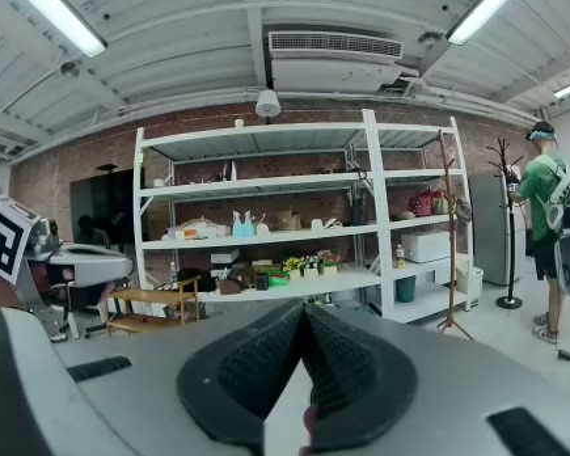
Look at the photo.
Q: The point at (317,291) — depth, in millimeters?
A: 1453 millimeters.
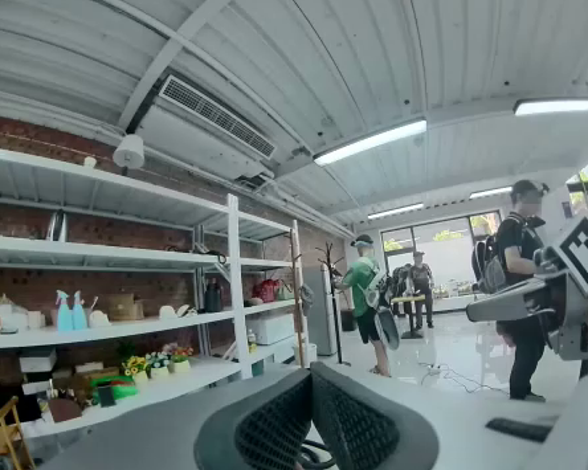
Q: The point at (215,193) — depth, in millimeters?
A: 2371 millimeters.
